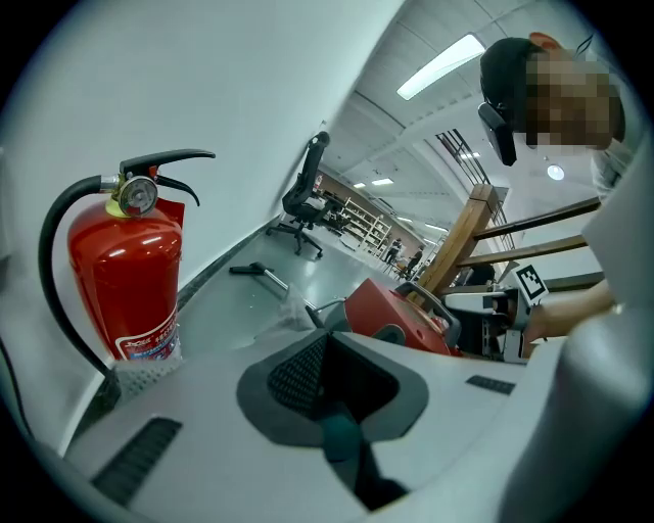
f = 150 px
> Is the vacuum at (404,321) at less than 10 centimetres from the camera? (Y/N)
N
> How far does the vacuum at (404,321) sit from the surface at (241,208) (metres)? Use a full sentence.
The surface at (241,208) and the vacuum at (404,321) are 0.752 metres apart.
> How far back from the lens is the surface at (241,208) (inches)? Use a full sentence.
The estimated depth of the surface at (241,208) from the camera is 25.5 inches.
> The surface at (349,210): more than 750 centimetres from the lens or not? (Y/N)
N
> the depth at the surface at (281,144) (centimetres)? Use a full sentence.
The distance from the camera to the surface at (281,144) is 66.1 centimetres.
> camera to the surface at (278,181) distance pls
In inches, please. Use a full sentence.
The range from the camera to the surface at (278,181) is 42.3 inches.
